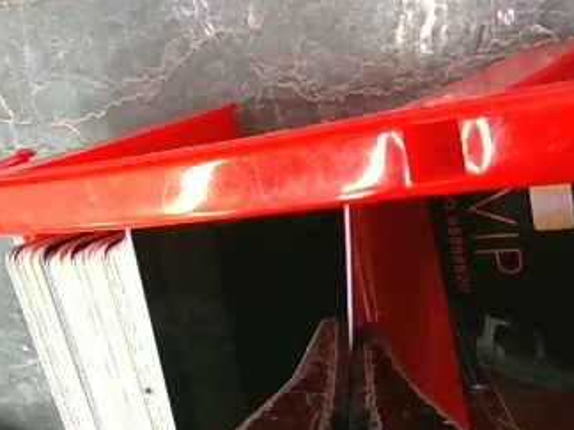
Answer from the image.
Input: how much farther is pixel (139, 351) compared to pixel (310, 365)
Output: Approximately 3.6 centimeters.
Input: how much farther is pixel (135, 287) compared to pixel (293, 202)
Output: Approximately 5.3 centimeters.
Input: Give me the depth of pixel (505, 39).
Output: Looks like 14.7 centimeters.
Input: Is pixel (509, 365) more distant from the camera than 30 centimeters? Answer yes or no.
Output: no
